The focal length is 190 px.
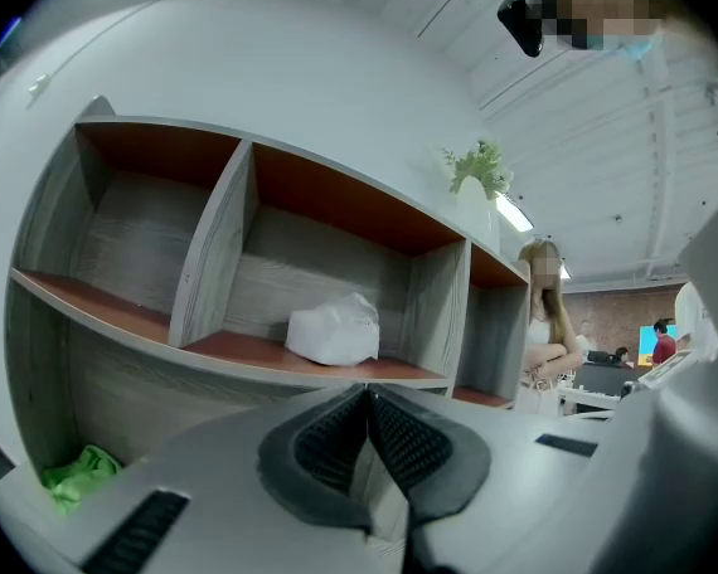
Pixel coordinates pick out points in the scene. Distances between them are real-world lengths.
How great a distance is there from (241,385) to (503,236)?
3569mm

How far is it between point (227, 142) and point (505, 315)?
0.585 m

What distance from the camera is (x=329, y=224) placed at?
12.23 inches

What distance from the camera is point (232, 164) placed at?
0.142 meters

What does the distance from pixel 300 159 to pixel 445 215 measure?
37.9 cm

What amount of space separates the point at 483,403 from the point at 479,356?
15.1 centimetres

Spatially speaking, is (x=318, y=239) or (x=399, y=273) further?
(x=399, y=273)

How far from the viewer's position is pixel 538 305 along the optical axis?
43.3 centimetres

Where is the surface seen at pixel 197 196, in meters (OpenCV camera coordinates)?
(-0.249, -0.141, 0.229)

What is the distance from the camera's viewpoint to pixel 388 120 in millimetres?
401

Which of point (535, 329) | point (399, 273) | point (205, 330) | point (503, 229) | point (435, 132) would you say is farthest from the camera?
point (503, 229)

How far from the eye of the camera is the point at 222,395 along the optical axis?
0.222 metres

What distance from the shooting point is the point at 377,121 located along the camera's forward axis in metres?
0.385

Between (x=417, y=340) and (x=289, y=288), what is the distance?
224 mm

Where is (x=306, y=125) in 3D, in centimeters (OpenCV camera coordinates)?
(-10.7, -32.8, 31.4)

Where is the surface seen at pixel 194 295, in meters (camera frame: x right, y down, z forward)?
(-0.140, 0.006, 0.134)

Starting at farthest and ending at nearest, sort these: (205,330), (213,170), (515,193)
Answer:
1. (515,193)
2. (213,170)
3. (205,330)

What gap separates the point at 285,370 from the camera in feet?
0.487

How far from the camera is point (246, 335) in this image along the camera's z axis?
246 mm

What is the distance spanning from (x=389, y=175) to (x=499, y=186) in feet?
0.890

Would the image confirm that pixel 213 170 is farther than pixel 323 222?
No

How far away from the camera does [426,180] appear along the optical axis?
42.1cm

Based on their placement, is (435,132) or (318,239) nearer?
(318,239)
